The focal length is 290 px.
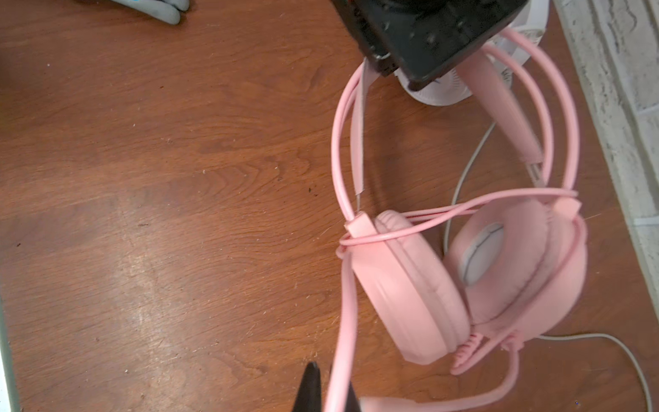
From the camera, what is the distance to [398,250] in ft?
0.588

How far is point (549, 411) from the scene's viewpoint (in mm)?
334

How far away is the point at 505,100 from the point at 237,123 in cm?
24.8

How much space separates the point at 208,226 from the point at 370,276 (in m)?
0.186

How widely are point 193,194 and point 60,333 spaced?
0.166 m

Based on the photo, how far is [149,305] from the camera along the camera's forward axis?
0.888 feet

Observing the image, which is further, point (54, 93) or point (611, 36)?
point (611, 36)

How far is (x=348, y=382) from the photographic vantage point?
0.074 meters

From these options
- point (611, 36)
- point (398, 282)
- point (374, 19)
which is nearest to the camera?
point (374, 19)

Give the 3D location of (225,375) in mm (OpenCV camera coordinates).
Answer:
(-103, 156, 274)

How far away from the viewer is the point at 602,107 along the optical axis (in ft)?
1.401

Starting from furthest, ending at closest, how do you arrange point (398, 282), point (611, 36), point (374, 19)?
point (611, 36) > point (398, 282) > point (374, 19)

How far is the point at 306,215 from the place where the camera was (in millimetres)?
312

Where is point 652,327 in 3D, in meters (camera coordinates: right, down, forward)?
(0.422, 0.149, 0.379)

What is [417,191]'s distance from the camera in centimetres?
34.1

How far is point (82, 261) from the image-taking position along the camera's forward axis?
0.871ft

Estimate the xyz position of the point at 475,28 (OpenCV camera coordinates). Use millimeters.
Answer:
(70, -80, 141)

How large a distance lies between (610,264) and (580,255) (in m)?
0.294

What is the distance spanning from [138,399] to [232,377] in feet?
0.279

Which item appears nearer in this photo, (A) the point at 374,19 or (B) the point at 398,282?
(A) the point at 374,19

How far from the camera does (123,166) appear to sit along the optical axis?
0.284 meters

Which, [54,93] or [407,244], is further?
[54,93]

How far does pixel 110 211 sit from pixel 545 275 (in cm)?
36.3
